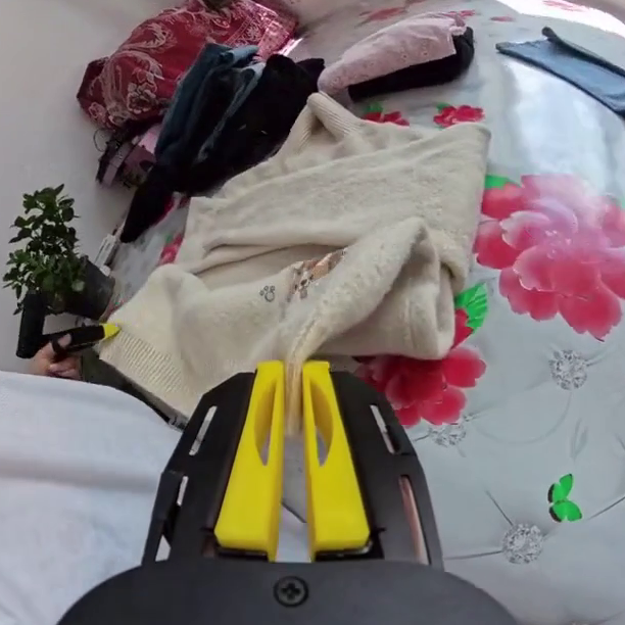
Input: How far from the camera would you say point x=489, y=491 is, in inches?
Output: Estimated at 6.8 in.
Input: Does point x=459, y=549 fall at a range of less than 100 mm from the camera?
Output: Nope.
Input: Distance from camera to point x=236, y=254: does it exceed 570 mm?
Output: Nope.
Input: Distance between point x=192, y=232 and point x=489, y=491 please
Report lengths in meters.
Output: About 0.632 m.
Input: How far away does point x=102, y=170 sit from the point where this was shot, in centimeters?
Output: Somewhere near 98.5 cm.
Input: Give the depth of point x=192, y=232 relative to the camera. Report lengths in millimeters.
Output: Roughly 563 mm.
